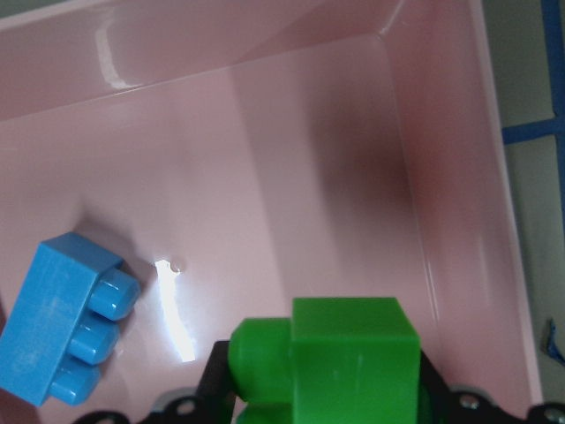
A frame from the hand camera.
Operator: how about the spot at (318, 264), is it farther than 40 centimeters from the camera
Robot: no
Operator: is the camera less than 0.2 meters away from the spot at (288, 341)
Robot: yes
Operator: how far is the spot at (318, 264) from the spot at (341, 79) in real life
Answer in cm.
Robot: 11 centimeters
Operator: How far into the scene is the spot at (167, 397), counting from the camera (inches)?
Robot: 11 inches
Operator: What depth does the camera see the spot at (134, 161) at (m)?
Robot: 0.25 meters
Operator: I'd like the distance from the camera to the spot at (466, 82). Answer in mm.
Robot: 164 millimeters
